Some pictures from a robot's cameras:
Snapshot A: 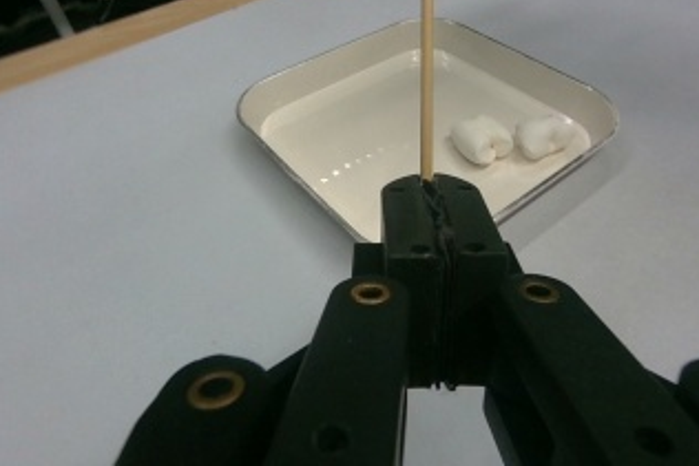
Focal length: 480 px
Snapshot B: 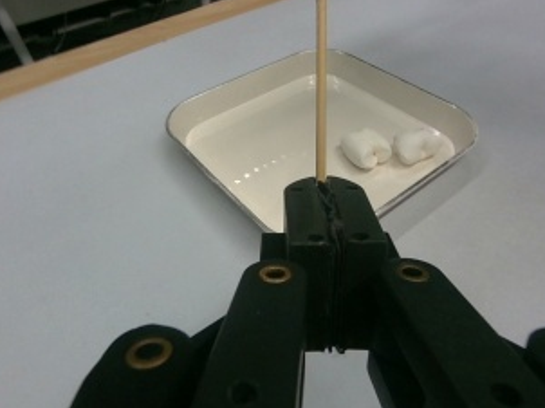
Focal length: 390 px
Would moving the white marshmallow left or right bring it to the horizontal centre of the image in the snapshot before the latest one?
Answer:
Left.
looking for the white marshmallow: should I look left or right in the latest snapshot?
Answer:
Right.
